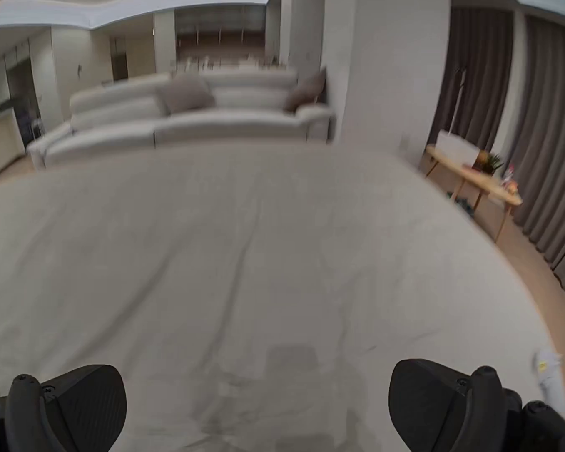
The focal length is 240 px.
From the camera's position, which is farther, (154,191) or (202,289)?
(154,191)

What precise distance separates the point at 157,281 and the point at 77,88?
572.6 cm

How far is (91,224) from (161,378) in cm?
35.9

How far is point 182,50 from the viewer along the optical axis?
4151mm

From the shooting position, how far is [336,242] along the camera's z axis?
1.285 ft

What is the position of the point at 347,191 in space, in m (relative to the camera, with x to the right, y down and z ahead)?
(0.155, -0.083, 0.550)

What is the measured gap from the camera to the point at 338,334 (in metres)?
0.256

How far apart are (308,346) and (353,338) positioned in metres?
0.057

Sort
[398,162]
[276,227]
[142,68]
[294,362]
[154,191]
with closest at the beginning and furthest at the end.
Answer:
1. [294,362]
2. [276,227]
3. [154,191]
4. [398,162]
5. [142,68]

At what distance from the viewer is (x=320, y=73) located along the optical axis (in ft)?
5.493

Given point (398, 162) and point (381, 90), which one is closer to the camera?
point (398, 162)

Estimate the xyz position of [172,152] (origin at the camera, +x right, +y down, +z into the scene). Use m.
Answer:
(-0.352, -0.249, 0.698)

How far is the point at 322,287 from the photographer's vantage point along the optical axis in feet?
1.023

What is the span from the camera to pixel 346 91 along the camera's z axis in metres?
1.412

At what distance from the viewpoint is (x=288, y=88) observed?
1.994 m

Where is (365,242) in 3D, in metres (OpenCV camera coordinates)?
(0.146, 0.027, 0.400)

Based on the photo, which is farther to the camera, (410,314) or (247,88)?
(247,88)

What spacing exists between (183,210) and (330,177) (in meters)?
0.370

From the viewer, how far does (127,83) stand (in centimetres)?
170.7

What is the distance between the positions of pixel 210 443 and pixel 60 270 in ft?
1.160

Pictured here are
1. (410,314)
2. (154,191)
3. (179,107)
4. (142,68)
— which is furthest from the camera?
(142,68)

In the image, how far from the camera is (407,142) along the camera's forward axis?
5.537 feet

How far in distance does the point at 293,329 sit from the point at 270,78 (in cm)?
225.8
